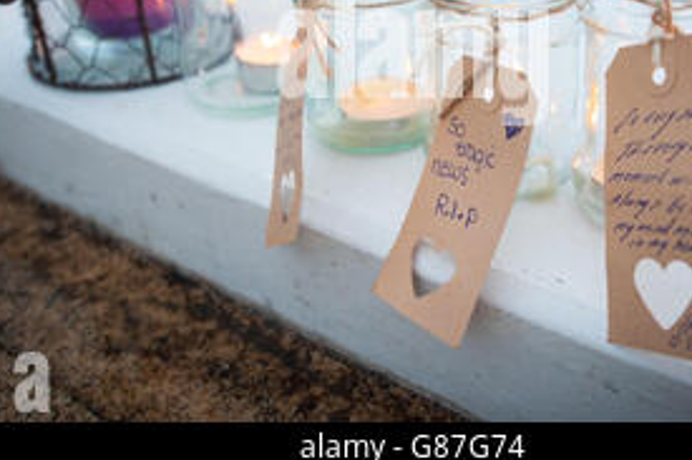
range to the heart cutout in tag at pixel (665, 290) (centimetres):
36
